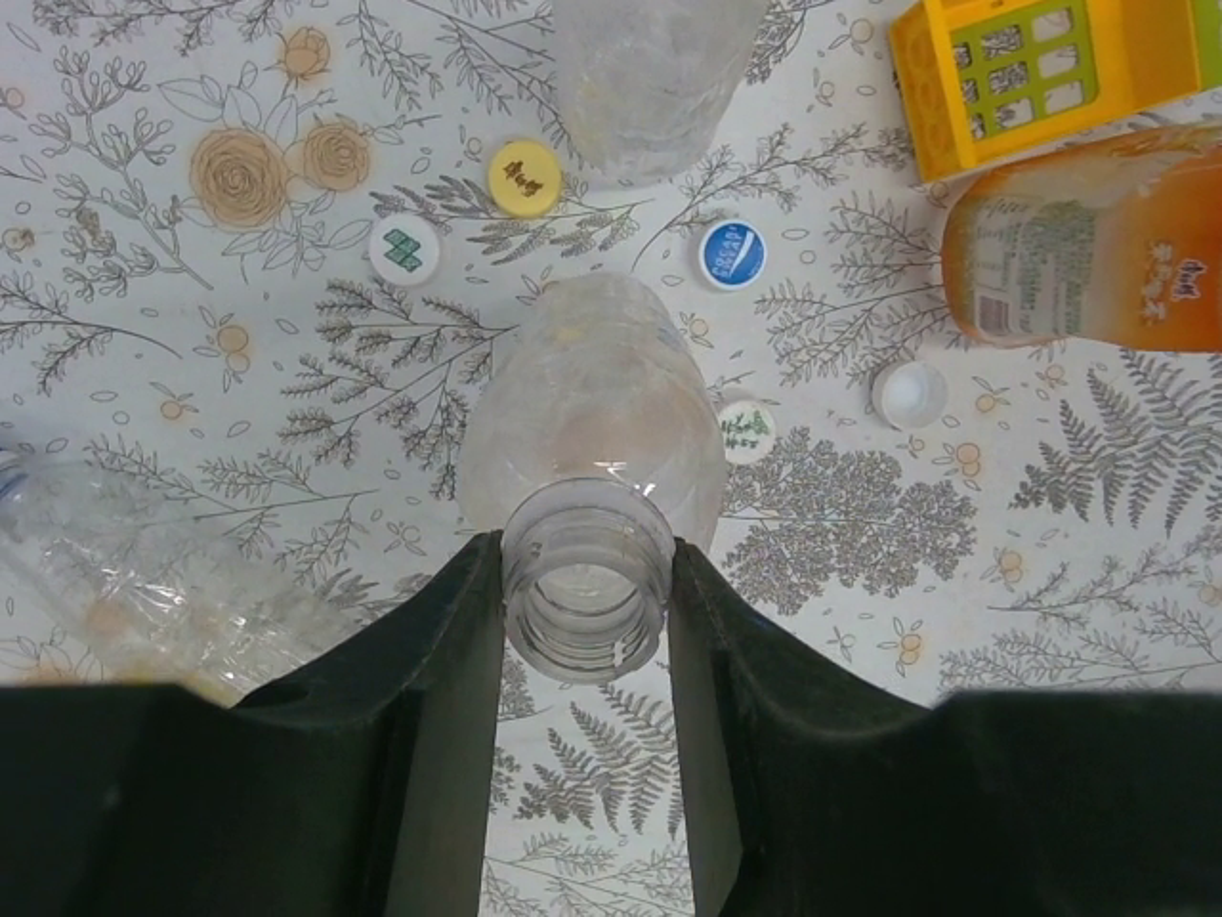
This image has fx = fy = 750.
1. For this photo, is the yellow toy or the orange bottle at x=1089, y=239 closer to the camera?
orange bottle
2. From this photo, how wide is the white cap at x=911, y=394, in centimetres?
3.2
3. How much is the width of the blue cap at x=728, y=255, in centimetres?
2.7
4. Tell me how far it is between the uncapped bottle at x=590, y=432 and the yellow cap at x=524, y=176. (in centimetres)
18.1
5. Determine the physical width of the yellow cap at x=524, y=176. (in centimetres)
3.0
